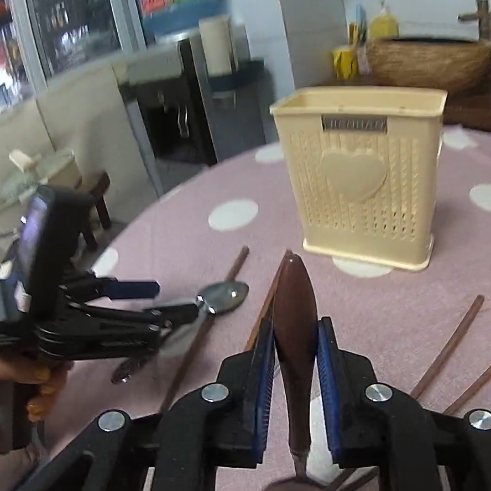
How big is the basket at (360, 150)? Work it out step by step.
Actual span ≈ 16.7 cm
Edge pixels: (344, 256), (360, 87)
Apparent span = √((360 − 344)² + (256 − 87)²) = 170 px
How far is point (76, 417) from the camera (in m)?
0.225
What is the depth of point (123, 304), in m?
0.323
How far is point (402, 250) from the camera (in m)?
0.307
